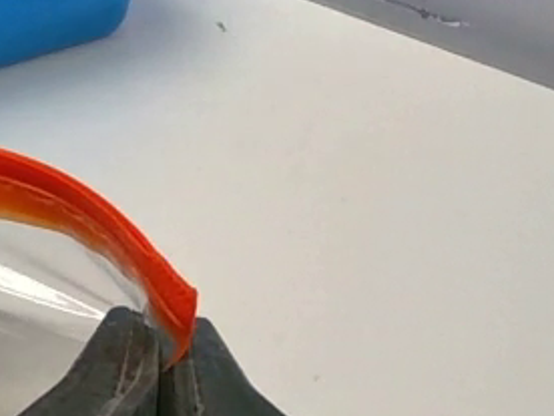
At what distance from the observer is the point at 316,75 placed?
62.6cm

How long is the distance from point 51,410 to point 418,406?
0.37 m

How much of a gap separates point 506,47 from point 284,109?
207 millimetres

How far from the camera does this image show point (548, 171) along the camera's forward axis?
595 millimetres

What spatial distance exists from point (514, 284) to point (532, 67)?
23.9cm

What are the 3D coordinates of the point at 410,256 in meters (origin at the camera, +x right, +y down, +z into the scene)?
(0.077, 0.028, 0.522)

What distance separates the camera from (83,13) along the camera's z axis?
1.899 feet

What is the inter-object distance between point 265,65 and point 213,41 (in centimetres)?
4.4

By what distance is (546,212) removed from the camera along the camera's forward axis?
1.863 ft

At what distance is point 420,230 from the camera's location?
1.762 ft

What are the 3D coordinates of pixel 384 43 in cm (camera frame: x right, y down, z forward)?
(7.8, -12.3, 66.5)

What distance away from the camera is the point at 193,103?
1.912 ft

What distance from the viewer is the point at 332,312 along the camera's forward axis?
481 mm

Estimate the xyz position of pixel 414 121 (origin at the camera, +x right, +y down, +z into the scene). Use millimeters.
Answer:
(91, -59, 607)

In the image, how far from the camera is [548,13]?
67.0 cm

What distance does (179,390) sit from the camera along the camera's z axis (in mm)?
117
